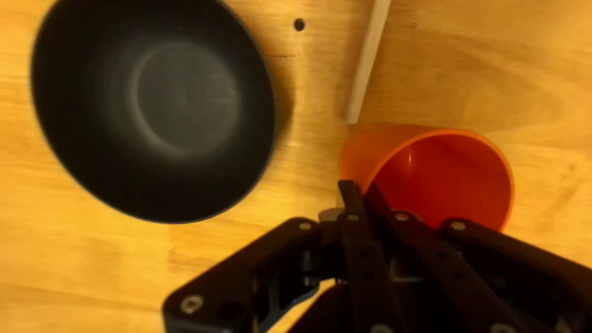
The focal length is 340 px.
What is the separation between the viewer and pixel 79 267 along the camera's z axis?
0.359 meters

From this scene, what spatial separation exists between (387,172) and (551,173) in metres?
0.145

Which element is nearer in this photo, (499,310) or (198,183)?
(499,310)

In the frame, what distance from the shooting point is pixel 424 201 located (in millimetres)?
236

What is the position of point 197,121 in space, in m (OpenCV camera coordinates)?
(-0.089, -0.041, 0.300)

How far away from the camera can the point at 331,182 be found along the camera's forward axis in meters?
0.308

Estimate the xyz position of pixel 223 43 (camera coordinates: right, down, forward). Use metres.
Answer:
(-0.059, -0.098, 0.267)

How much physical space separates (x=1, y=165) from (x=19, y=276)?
0.127 metres

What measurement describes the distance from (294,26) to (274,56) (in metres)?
0.029

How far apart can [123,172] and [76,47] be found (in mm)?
100

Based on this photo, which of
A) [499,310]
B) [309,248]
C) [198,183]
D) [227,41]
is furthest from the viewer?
[198,183]

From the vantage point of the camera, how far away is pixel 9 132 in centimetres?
32.0

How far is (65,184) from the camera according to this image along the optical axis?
33.1 cm

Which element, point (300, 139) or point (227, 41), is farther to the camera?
point (300, 139)

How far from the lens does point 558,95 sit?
10.66 inches

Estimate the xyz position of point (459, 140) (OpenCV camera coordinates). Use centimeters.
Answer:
(8.9, -1.5, 18.8)

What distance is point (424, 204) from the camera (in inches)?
9.21

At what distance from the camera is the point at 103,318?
377mm

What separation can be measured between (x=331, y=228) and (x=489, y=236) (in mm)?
53

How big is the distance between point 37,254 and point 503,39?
484mm

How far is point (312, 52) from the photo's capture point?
27.6 cm

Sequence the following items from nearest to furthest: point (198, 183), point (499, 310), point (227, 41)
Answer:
point (499, 310) < point (227, 41) < point (198, 183)

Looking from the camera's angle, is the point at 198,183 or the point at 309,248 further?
the point at 198,183
